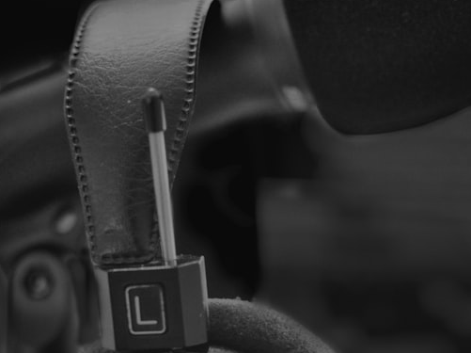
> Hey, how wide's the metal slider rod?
0.003 m
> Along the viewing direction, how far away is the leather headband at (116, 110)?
Approximately 0.220 m.
